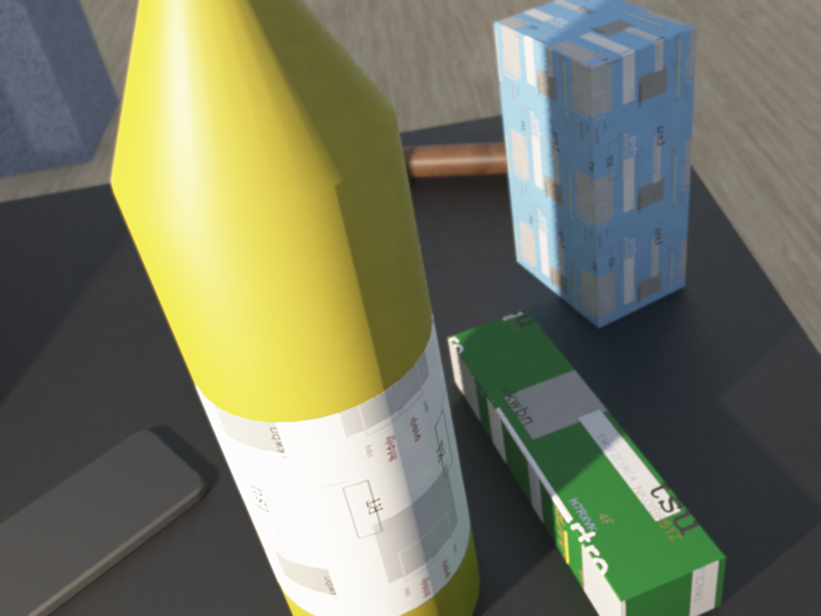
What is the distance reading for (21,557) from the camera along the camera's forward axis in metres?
0.442

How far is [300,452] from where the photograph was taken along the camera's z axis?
0.285 m

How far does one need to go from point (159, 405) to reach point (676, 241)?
329 millimetres

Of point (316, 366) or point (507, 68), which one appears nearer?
point (316, 366)

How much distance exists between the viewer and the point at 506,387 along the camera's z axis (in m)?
0.445

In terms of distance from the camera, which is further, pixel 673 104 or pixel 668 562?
pixel 673 104

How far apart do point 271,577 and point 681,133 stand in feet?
1.040

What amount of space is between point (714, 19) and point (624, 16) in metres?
2.106

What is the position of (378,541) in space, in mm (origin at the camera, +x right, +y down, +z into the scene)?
(-12, 86, 317)

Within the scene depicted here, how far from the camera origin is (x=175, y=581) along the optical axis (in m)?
0.425

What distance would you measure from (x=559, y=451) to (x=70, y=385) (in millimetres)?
330

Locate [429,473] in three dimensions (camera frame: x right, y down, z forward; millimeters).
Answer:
(7, 61, 317)

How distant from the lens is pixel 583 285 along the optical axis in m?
0.518

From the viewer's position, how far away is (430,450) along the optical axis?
12.32 inches

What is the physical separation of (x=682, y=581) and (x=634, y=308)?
0.213 meters

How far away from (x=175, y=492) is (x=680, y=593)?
260 mm

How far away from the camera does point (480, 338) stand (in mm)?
478

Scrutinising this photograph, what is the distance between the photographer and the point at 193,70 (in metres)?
0.223

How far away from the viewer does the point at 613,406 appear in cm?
47.1

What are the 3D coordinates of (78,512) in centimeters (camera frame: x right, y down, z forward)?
(-17.7, 10.9, 46.0)

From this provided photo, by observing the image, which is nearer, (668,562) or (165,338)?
(668,562)

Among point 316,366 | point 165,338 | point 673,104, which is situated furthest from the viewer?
point 165,338

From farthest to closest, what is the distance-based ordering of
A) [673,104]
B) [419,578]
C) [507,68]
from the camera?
[507,68], [673,104], [419,578]
